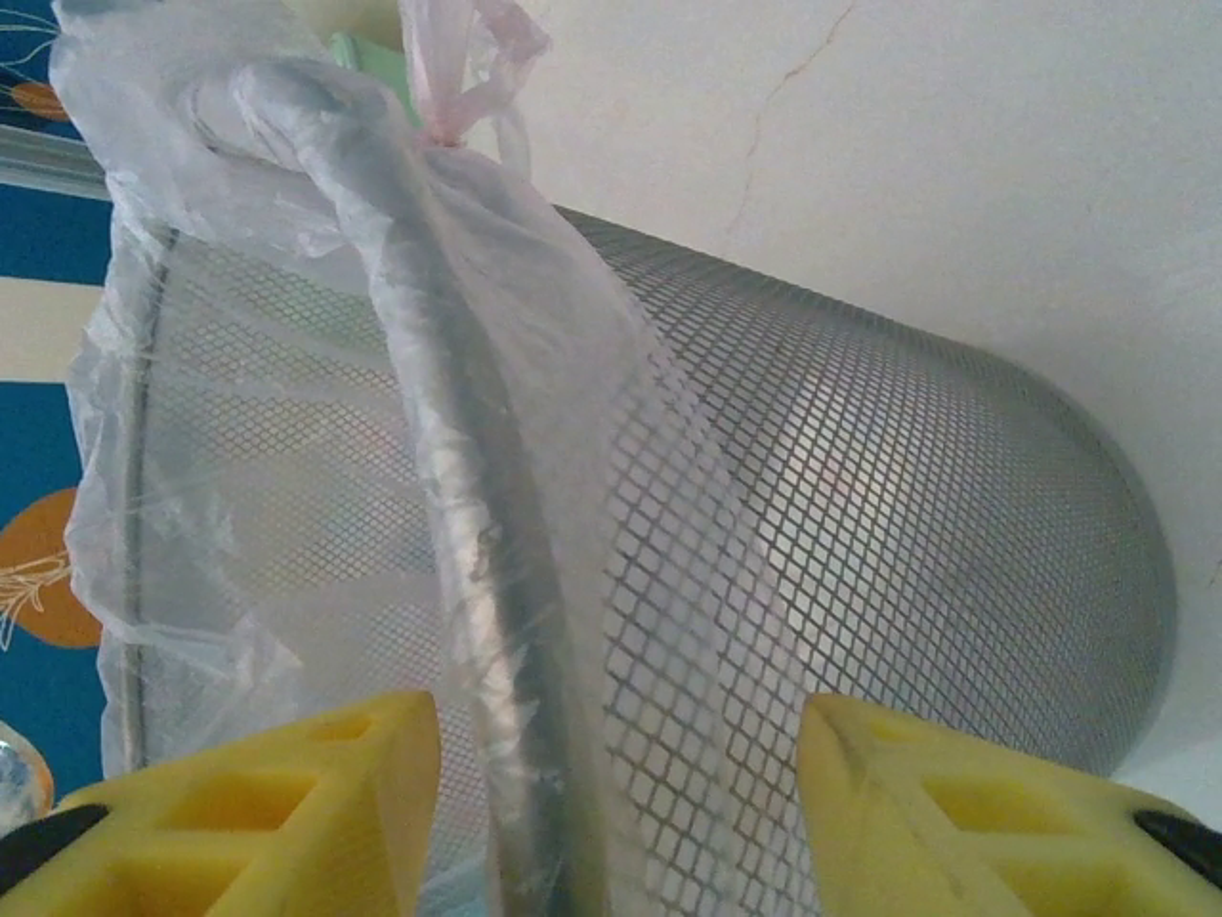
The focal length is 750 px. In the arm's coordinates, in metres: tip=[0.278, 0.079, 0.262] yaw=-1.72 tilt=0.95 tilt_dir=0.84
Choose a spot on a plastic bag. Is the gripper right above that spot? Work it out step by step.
Plastic bag: pixel (461, 419)
Going straight down, the gripper lands at: (1168, 558)
Error right in the picture ~ 0.011 m, after correcting for the viewing angle (in raw pixels, the point is left of the landing spot)
Error up in the picture ~ 0.037 m
Picture right, in the arm's axes = (cos(yaw), sin(yaw)) = (cos(-1.72), sin(-1.72)) = (-0.149, -0.989)
Picture up, in the arm's axes = (-sin(yaw), cos(yaw)) = (0.989, -0.149)
Move = error right * picture right + error up * picture up = 0.011 * (-0.149, -0.989) + 0.037 * (0.989, -0.149) = (0.035, -0.016) m
New position = tip + move = (0.278, 0.079) + (0.035, -0.016) = (0.313, 0.063) m
Distance to move = sqrt(0.035**2 + (-0.016)**2) = 0.038 m
Lined up (within 0.02 m)? 0.038 >= 0.02, so no
